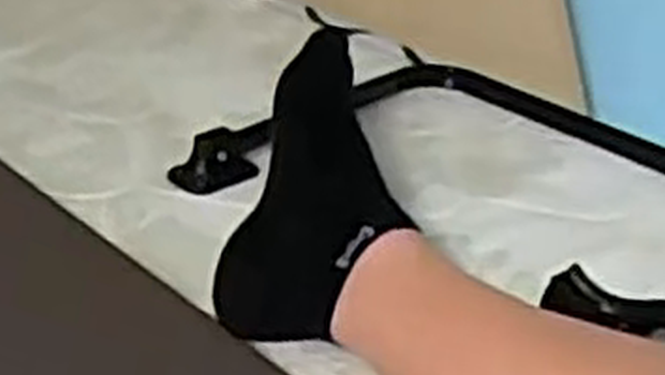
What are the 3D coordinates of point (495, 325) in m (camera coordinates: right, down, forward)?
(0.077, 0.065, 0.606)

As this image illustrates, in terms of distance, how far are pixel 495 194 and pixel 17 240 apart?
1.022 feet

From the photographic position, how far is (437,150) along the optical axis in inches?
34.65

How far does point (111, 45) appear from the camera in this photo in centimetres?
104.0

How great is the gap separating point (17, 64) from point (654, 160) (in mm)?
482

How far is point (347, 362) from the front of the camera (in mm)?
680

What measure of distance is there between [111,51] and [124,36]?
0.128 ft

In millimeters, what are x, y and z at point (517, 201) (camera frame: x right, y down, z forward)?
(119, 9, 825)

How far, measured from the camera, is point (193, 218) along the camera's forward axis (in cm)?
79.6

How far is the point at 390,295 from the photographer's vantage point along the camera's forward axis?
2.068 ft

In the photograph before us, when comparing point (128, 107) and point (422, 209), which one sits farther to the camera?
point (128, 107)

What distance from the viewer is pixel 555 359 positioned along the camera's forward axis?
0.578 m

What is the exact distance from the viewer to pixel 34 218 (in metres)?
0.762

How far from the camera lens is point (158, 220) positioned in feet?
2.584

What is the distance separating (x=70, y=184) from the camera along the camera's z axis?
0.817 metres

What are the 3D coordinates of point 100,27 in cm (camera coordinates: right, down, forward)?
(-19.7, -13.6, 107.4)

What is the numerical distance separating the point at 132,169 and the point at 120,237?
7.9 centimetres

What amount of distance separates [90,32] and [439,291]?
1.737ft

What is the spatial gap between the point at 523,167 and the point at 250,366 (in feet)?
0.945
